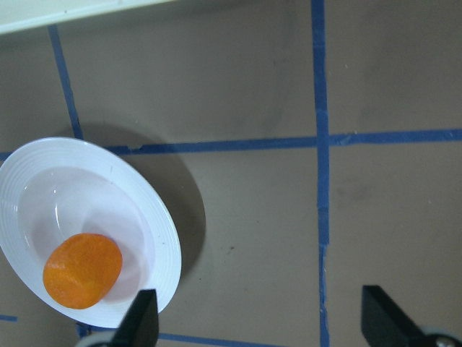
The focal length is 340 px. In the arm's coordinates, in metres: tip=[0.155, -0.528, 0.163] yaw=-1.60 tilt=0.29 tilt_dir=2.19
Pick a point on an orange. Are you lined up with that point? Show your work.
Orange: at (82, 269)
Spot straight below the gripper: (285, 186)
Error right in the image ≈ -0.189 m
Error up in the image ≈ -0.076 m
Image right, in the arm's axes = (cos(yaw), sin(yaw)) = (cos(-1.60), sin(-1.60)) = (-0.029, -1.000)
Image up, in the arm's axes = (-sin(yaw), cos(yaw)) = (1.000, -0.029)
Move = error right × image right + error up × image up = -0.189 × (-0.029, -1.000) + (-0.076) × (1.000, -0.029) = (-0.071, 0.191) m
Goal = tip + move = (0.155, -0.528) + (-0.071, 0.191) = (0.084, -0.337) m
Distance to move = √((-0.071)² + 0.191²) = 0.204 m
Lined up (within 0.02 m)? 0.204 ≥ 0.02, so no
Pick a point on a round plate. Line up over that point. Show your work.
Round plate: at (66, 187)
Spot straight below the gripper: (285, 186)
Error right in the image ≈ -0.229 m
Error up in the image ≈ -0.009 m
Image right, in the arm's axes = (cos(yaw), sin(yaw)) = (cos(-1.60), sin(-1.60)) = (-0.029, -1.000)
Image up, in the arm's axes = (-sin(yaw), cos(yaw)) = (1.000, -0.029)
Move = error right × image right + error up × image up = -0.229 × (-0.029, -1.000) + (-0.009) × (1.000, -0.029) = (-0.002, 0.229) m
Goal = tip + move = (0.155, -0.528) + (-0.002, 0.229) = (0.153, -0.299) m
Distance to move = √((-0.002)² + 0.229²) = 0.229 m
Lined up already (within 0.02 m)? 0.229 ≥ 0.02, so no
